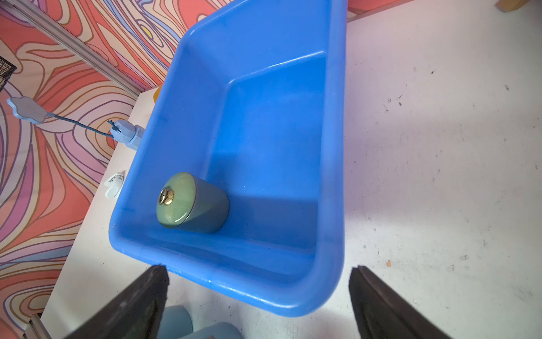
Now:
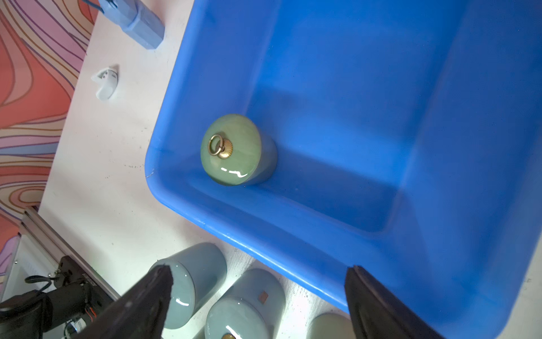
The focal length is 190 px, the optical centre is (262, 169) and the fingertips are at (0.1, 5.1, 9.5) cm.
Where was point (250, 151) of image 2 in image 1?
[187, 194]
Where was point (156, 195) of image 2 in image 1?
[114, 245]
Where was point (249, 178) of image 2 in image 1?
[189, 217]
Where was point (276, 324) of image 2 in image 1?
out of view
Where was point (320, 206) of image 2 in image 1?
[267, 237]
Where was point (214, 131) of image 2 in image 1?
[164, 187]
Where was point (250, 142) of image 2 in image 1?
[187, 187]
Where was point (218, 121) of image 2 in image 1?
[168, 180]
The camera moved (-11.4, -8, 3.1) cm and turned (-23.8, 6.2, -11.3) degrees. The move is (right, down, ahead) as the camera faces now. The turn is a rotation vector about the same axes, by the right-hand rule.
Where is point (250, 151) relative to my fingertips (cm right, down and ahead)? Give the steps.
Match in image 1: (187, 194)
Lens distortion: small
Without the rotation = (187, 194) rotated by (23.8, -6.2, 11.3) degrees = (162, 94)
Shift in x = 162 − 250 = -88 px
Pixels from centre = 162 − 262 = -100 px
Depth = (focal length × move right − pixels from centre × move ahead) ÷ shift = (190 × (-11.4) − (-100) × 3.1) ÷ (-88) = (-2166 − (-310)) ÷ (-88) = -1856 ÷ (-88) = 21.1 cm
Right of the camera ≈ -1.3 cm
Down from the camera ≈ -1.8 cm
From the fingertips = (right, down, depth) − fingertips = (-1.3, -1.8, 21.1) − (0.1, 5.1, 9.5) = (-1.4, -6.9, 11.6) cm
Between the fingers? no
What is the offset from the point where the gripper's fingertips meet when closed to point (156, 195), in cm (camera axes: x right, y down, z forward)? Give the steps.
Match in image 1: (114, 245)
Lens distortion: small
Without the rotation = (114, 245) rotated by (23.8, -6.2, 11.3) degrees = (81, 133)
Shift in x = 81 − 156 = -75 px
Pixels from centre = 81 − 262 = -181 px
Depth = (focal length × move right − pixels from centre × move ahead) ÷ shift = (190 × (-11.4) − (-181) × 3.1) ÷ (-75) = (-2166 − (-561.1)) ÷ (-75) = -1604.9 ÷ (-75) = 21.4 cm
Right of the camera ≈ -11.8 cm
Down from the camera ≈ 2.7 cm
From the fingertips = (right, down, depth) − fingertips = (-11.8, 2.7, 21.4) − (0.1, 5.1, 9.5) = (-11.9, -2.4, 11.9) cm
Between the fingers? no
